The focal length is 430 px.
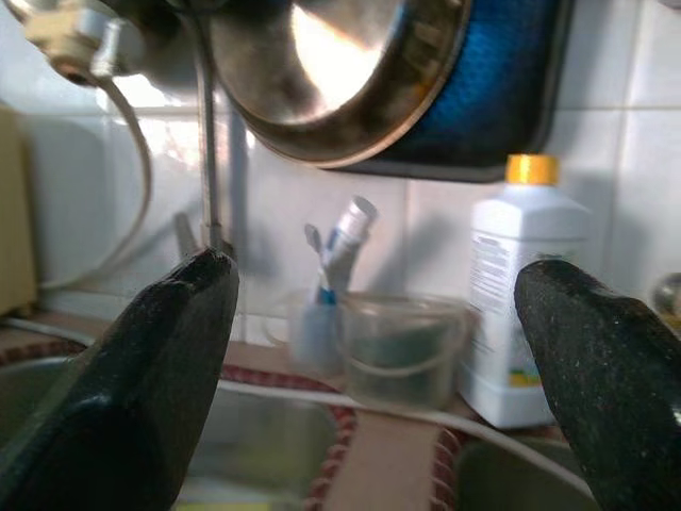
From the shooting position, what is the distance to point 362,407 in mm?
385

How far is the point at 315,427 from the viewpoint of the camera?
40.6 centimetres

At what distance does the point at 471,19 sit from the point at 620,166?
0.202m

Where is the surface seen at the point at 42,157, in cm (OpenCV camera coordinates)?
(-41.5, -12.7, 59.0)

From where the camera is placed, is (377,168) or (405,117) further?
(377,168)

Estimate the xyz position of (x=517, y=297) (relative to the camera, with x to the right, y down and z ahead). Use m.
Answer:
(0.044, 0.012, 0.105)

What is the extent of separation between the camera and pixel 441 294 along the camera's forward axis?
1.528ft

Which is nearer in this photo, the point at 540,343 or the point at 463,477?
the point at 540,343

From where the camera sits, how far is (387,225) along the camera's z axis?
18.64 inches

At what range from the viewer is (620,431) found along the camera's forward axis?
0.217 ft

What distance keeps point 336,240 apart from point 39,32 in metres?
0.278

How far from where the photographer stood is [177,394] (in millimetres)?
68

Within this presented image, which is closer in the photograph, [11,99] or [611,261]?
[611,261]

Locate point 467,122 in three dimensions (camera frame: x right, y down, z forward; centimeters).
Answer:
(11.5, -11.4, 38.7)

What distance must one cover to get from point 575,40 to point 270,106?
0.981ft

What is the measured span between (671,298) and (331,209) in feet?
1.128

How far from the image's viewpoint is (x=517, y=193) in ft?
1.180

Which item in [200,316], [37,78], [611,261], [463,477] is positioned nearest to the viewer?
[200,316]

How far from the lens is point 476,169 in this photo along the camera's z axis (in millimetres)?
413

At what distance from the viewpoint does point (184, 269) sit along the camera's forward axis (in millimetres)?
86

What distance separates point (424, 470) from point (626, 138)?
1.159 feet

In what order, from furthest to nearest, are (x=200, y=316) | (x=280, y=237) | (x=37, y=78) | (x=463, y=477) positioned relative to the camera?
(x=37, y=78)
(x=280, y=237)
(x=463, y=477)
(x=200, y=316)

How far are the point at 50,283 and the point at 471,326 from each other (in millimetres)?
578
